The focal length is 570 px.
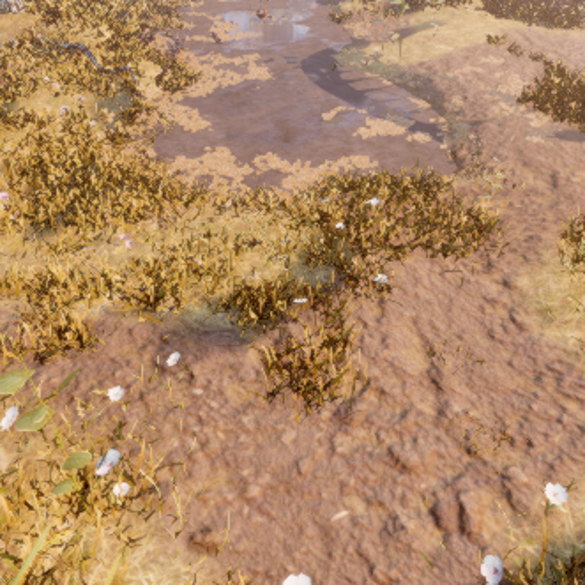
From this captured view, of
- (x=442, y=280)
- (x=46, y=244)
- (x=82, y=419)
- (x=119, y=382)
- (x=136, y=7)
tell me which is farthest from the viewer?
(x=136, y=7)

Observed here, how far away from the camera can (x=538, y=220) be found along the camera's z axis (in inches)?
397

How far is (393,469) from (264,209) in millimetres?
5660

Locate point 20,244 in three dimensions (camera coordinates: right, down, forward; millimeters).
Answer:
(-4809, -897, 10017)

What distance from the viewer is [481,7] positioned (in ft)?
68.2

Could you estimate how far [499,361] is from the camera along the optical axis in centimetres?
764

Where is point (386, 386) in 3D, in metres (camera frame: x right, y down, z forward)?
(1.13, 1.06, 7.14)

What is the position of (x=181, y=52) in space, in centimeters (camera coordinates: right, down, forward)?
(-365, -788, 1742)

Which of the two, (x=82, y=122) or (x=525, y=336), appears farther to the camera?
(x=82, y=122)

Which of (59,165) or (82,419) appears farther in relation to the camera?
(59,165)

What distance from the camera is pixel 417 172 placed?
1130 cm

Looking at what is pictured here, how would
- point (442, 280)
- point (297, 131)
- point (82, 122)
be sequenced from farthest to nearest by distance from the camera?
1. point (297, 131)
2. point (82, 122)
3. point (442, 280)

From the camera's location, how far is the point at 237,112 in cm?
1464

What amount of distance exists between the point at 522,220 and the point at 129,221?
7.20 meters

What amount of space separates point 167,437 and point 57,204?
6240 millimetres

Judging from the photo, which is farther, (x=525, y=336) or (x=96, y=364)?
(x=525, y=336)

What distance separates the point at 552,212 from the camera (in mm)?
10119

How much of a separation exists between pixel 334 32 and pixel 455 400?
57.4 ft

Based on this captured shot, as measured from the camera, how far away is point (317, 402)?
6932mm

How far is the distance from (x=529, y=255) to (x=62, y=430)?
282 inches

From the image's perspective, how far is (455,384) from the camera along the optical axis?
7.25 metres

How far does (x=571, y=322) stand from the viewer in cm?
788

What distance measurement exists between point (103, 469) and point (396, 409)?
3.22 metres
